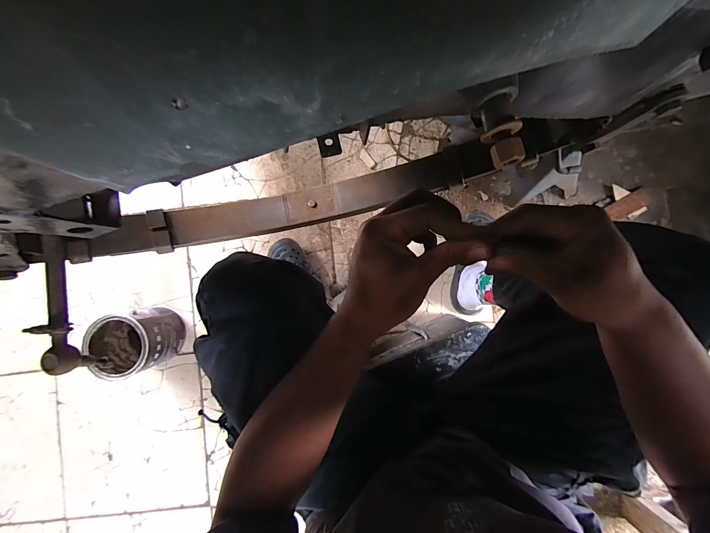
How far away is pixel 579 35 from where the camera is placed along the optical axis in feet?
0.503

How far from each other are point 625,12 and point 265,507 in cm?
41.9

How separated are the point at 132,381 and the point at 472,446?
0.812 m

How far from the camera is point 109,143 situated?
119 mm

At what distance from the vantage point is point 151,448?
2.591 feet

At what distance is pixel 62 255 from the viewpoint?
16.83 inches

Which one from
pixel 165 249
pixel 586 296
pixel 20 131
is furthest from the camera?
pixel 165 249

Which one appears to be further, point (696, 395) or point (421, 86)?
point (696, 395)

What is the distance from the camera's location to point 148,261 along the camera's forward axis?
80.0 centimetres

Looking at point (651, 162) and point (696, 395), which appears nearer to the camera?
point (696, 395)

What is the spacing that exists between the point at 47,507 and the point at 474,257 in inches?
44.21

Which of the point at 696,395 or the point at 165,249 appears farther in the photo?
the point at 165,249

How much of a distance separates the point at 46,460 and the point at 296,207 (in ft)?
3.018

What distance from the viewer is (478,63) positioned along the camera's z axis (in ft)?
0.483

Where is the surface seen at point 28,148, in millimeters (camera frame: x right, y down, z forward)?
(-114, -41, 106)

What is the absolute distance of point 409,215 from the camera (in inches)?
8.97

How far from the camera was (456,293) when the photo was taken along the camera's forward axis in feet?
2.508

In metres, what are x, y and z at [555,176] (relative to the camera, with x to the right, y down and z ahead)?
(0.480, -0.214, 0.719)

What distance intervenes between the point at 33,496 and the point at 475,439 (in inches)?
40.81

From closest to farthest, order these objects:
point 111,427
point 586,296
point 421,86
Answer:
point 421,86 < point 586,296 < point 111,427

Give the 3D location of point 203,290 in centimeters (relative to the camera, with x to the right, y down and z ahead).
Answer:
(-16.7, 2.6, 33.2)

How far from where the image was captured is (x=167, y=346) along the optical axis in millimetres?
720
